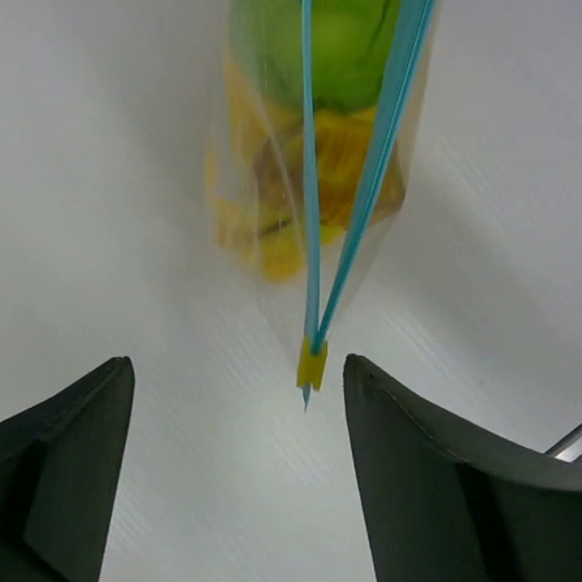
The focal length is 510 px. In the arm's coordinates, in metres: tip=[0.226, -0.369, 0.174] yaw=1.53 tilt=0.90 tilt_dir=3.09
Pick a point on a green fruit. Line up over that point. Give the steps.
Green fruit: pixel (354, 24)
Spot straight below the gripper: (234, 345)
Offset right in the image ≈ 0.072 m
Offset up in the image ≈ 0.192 m
Image right, in the arm's axes = (cos(yaw), sin(yaw)) = (cos(1.53), sin(1.53)) = (0.041, 0.999)
Image up, in the arm's axes = (-sin(yaw), cos(yaw)) = (-0.999, 0.041)
Move = offset right × image right + offset up × image up = 0.072 × (0.041, 0.999) + 0.192 × (-0.999, 0.041) = (-0.189, 0.080) m
Target = tip + move = (0.226, -0.369) + (-0.189, 0.080) = (0.037, -0.289) m
Length of the move = √((-0.189)² + 0.080²) = 0.205 m
Lined up already (within 0.02 m)? 0.205 ≥ 0.02, so no
